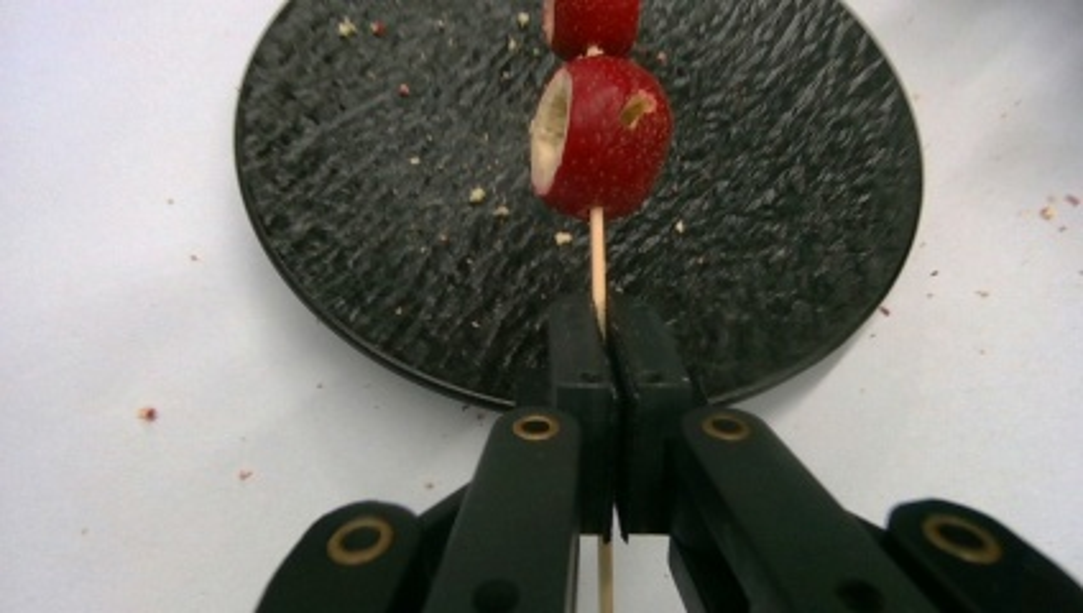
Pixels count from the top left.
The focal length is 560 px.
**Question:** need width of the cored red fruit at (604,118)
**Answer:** 0.027 meters

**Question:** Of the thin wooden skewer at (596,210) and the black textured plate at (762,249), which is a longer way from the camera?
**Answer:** the black textured plate

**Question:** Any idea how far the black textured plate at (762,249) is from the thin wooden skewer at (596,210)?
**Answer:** 0.078 meters

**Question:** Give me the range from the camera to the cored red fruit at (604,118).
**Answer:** 0.094 meters

